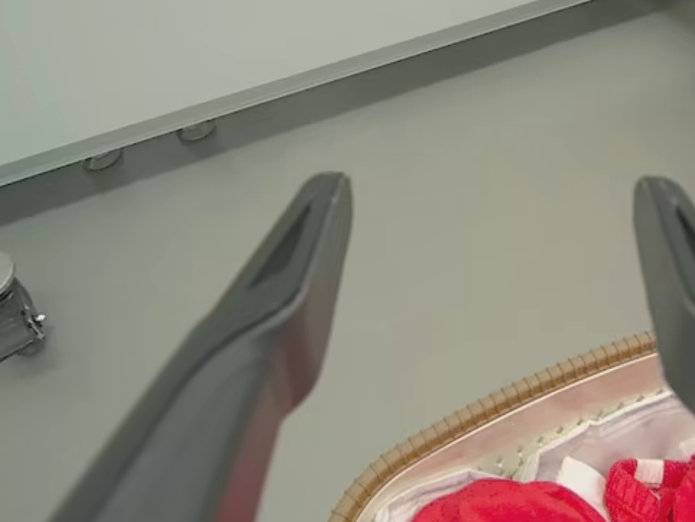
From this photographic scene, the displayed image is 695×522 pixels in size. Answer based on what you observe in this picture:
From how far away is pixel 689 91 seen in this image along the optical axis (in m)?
0.713

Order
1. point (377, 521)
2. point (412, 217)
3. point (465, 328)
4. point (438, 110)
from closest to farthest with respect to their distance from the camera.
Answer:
point (377, 521) < point (465, 328) < point (412, 217) < point (438, 110)

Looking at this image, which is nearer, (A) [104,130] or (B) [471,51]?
(A) [104,130]

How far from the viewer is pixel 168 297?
679 mm

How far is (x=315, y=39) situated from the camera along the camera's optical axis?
27.29 inches

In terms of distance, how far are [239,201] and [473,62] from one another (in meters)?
0.320

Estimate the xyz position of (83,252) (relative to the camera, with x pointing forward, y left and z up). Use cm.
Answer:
(73.7, 25.3, 1.0)

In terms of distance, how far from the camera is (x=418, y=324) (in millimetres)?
603

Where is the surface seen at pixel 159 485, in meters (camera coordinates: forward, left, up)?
(0.071, 0.017, -0.021)

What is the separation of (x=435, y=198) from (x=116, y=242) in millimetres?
318

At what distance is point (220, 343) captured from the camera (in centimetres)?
8.7

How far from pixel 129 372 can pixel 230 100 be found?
0.899 feet

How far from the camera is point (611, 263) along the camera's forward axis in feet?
1.960

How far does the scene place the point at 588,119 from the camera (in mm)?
718

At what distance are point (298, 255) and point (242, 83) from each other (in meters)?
0.637

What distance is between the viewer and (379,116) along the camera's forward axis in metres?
0.784

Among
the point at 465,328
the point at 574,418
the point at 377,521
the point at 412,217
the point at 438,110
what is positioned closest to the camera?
the point at 377,521

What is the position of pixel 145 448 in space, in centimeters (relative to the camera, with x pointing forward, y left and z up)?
(7.4, 1.9, -1.8)

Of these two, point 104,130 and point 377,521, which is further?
point 104,130

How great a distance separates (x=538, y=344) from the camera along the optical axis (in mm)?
565

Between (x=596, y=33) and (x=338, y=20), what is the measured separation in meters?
0.335

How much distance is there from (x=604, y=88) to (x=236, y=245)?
16.92 inches

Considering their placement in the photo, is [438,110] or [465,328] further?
[438,110]
